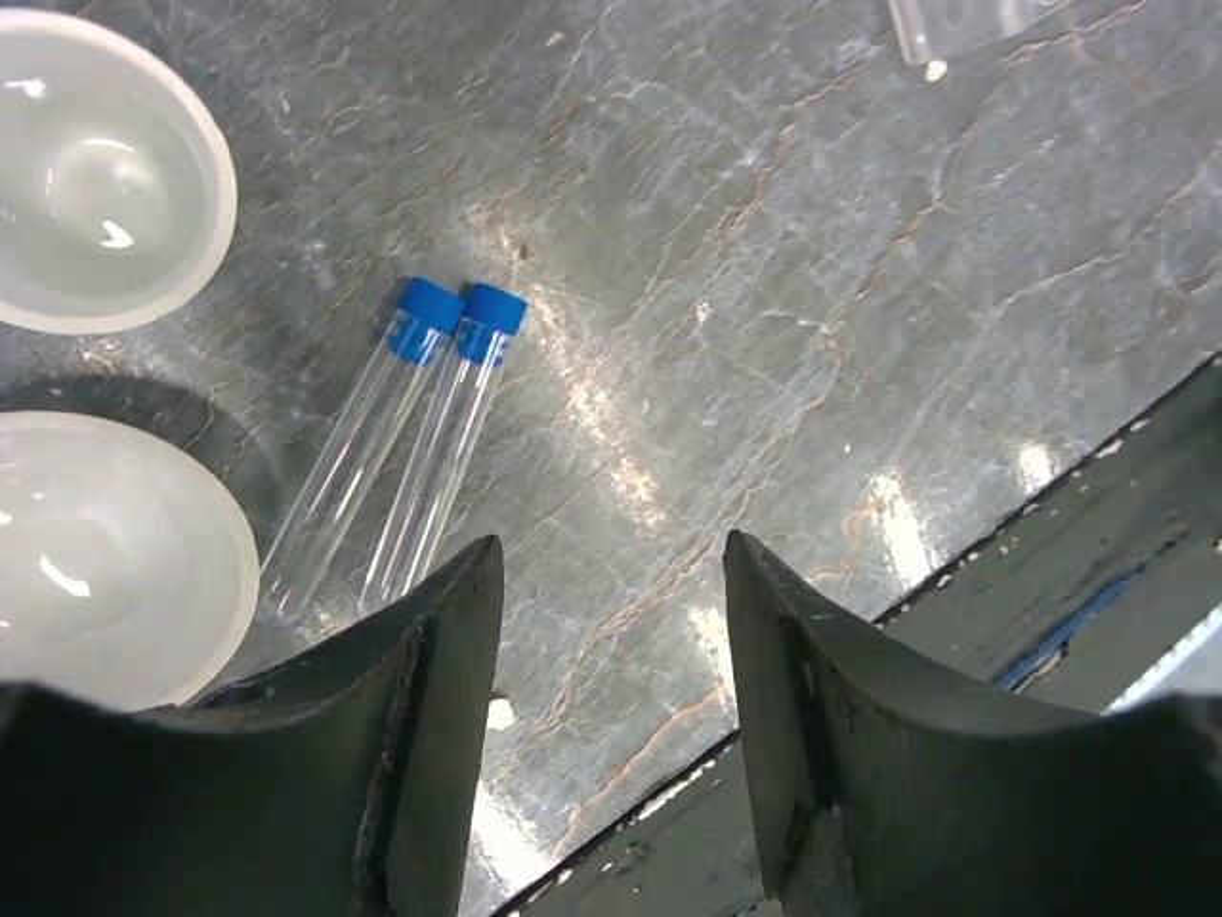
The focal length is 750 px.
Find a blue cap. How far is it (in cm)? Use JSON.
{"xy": [493, 306], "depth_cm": 16.6}
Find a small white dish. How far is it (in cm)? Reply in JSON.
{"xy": [128, 562], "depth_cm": 14.7}
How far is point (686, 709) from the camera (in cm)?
22.8
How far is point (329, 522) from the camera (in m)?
0.173
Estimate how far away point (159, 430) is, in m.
0.155
